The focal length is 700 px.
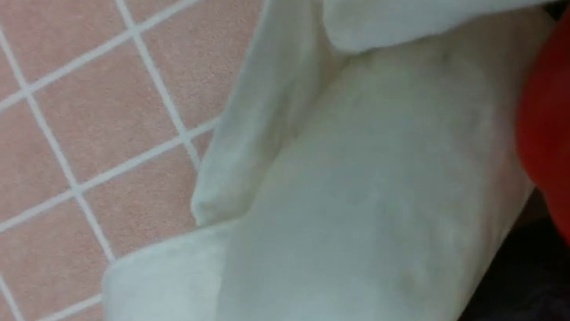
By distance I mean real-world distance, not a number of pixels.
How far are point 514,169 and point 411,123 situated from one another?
1.13 inches

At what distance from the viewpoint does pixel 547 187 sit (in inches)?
5.70

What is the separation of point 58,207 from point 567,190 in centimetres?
18.6

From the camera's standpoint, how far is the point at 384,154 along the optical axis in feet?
0.49

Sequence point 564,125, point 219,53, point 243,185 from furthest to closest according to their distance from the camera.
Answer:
point 219,53
point 243,185
point 564,125

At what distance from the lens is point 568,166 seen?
0.453ft

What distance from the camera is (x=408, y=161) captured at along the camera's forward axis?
0.15 metres

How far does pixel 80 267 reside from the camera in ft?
0.86

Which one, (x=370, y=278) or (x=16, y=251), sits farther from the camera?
(x=16, y=251)

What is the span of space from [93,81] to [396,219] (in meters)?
0.14

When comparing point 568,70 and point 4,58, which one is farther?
point 4,58

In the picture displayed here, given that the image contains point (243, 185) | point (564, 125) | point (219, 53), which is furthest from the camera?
point (219, 53)

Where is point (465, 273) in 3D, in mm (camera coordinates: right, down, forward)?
(40, 25, 152)

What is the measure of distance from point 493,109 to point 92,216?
0.16 m

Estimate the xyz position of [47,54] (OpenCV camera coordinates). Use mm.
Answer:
(-82, -36, 257)

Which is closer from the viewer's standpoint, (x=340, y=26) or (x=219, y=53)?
(x=340, y=26)

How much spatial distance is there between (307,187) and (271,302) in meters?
0.03

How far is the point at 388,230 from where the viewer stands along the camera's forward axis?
14.4 centimetres

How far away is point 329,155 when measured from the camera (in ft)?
0.50

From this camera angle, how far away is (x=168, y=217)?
0.826 feet

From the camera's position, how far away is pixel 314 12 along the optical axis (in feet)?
0.57

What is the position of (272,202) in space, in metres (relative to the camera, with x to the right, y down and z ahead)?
(-0.003, 0.009, 0.153)
